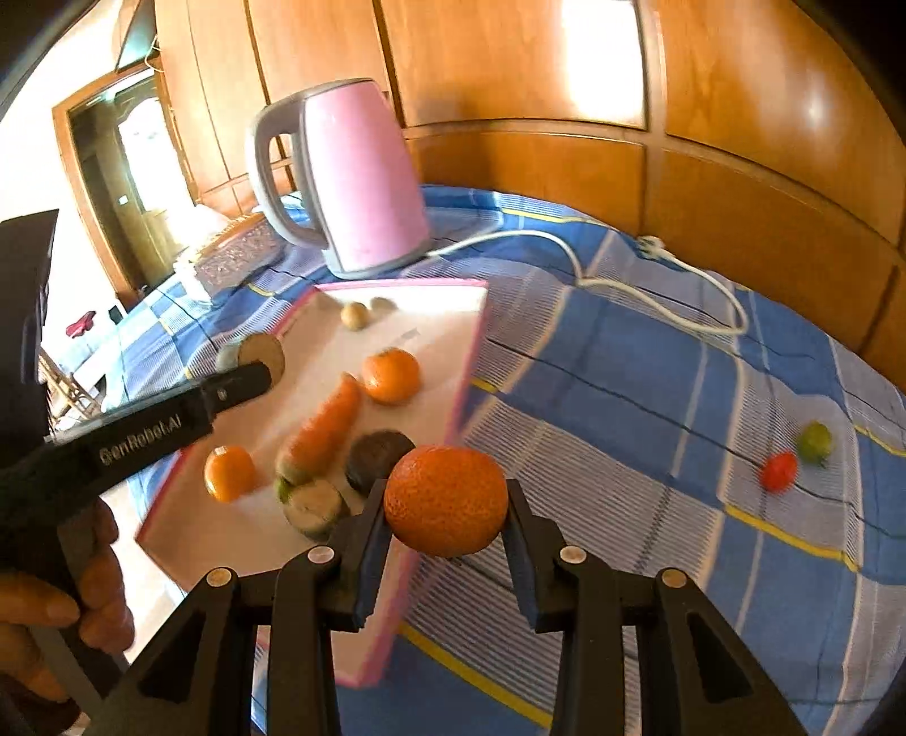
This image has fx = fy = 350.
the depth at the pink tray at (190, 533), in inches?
roughly 7.1in
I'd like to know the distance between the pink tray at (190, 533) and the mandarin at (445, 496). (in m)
roughly 0.210m
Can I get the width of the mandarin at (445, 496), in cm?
roughly 3.6cm
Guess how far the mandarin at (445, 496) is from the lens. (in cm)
roughly 9.1cm
